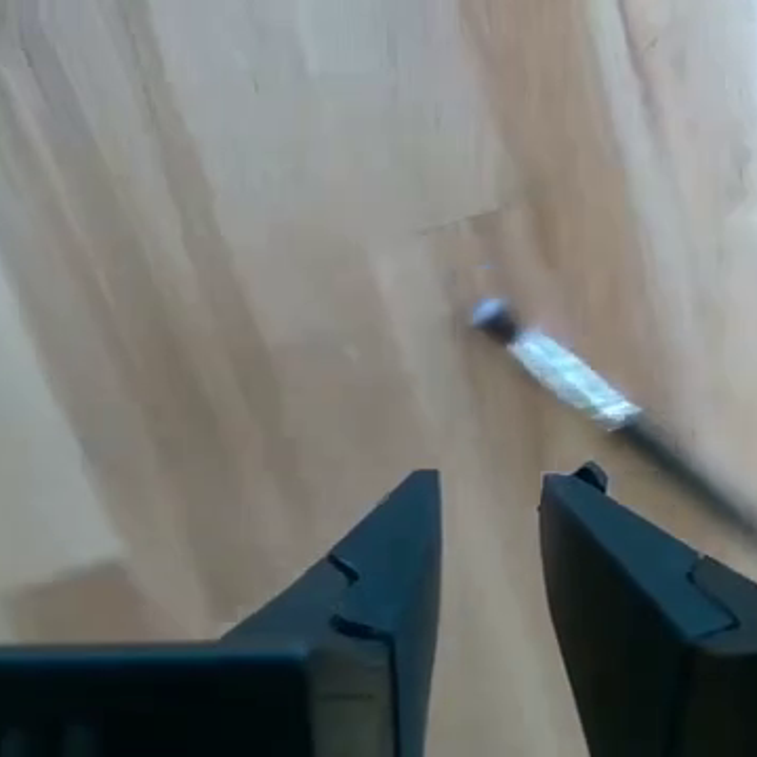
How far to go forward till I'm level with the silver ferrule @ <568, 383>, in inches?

3.5

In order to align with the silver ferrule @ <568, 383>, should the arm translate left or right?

right

